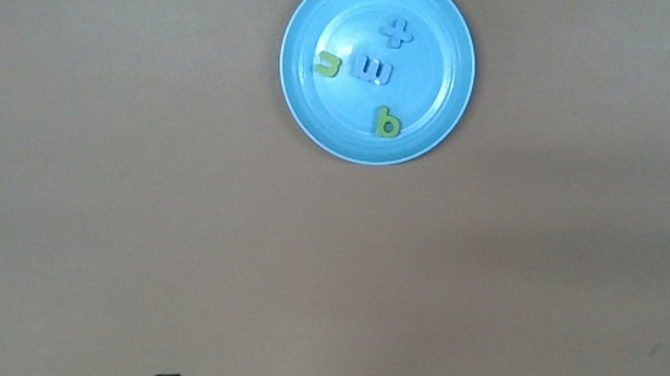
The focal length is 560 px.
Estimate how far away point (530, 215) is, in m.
0.63
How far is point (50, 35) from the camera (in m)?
0.59
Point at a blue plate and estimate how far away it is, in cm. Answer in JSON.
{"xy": [379, 59], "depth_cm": 58.6}
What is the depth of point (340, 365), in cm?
66.6
